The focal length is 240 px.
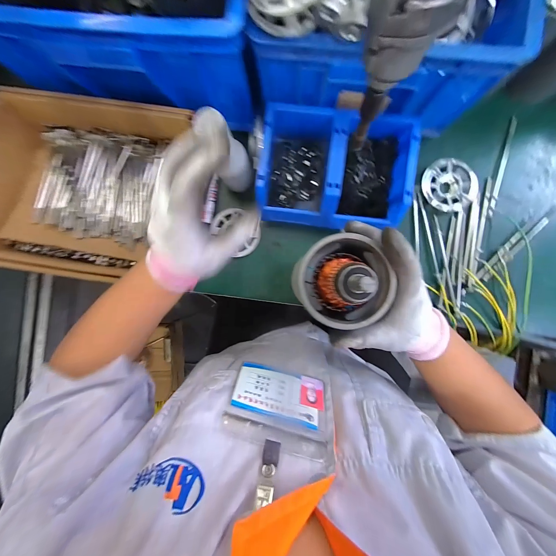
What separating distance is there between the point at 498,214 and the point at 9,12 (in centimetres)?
68.6

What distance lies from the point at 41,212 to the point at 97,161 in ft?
0.38

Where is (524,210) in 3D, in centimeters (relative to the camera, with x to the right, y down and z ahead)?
(38.9, -10.7, 37.4)

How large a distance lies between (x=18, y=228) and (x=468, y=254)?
2.341 feet

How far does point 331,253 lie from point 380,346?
10.2 cm

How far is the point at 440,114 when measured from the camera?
1.119ft

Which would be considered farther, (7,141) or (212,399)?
(7,141)

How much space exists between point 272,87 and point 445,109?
0.798 feet

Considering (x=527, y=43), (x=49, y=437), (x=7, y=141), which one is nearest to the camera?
(x=49, y=437)

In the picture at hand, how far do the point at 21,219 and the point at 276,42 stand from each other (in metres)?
0.45

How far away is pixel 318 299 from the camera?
0.22 meters

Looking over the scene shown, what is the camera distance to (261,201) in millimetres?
352

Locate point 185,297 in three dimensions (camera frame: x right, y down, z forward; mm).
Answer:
(-411, 88, 1057)

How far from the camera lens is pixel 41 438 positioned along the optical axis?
0.675 ft

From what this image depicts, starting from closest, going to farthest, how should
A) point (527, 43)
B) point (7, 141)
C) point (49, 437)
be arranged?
point (49, 437), point (527, 43), point (7, 141)

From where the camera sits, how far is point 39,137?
0.38m

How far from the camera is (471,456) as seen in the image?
0.24 metres

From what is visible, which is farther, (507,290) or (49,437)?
(507,290)

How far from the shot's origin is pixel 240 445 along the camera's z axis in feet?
0.67

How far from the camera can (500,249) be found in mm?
374

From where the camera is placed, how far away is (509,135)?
377mm

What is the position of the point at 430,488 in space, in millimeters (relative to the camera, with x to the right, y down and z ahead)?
(117, 161, 182)

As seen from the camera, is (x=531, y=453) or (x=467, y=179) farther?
(x=467, y=179)
